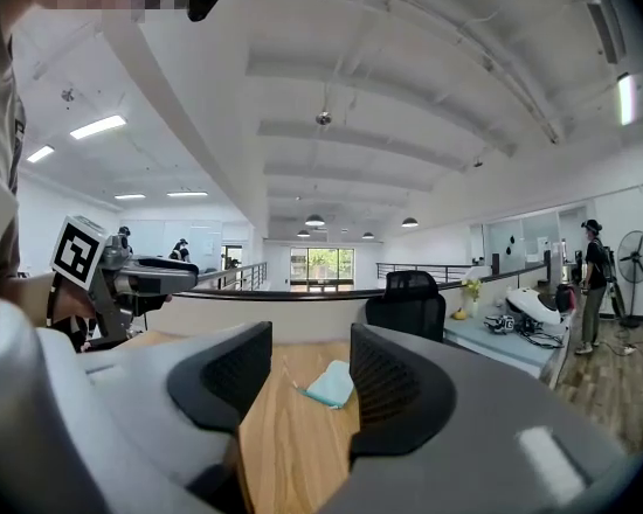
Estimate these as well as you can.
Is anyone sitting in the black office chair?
No, it is empty.

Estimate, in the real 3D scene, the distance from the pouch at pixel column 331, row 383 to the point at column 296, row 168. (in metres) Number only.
4.85

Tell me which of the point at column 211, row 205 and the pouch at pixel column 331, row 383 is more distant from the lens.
point at column 211, row 205

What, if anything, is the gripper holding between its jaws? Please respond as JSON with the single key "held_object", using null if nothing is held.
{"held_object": null}

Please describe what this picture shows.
The open jaws of a gripper extend over a wooden tabletop on which a soft light-blue item lies, within a bright white-walled workspace containing a black office chair, a cluttered side desk, other equipment and several people.

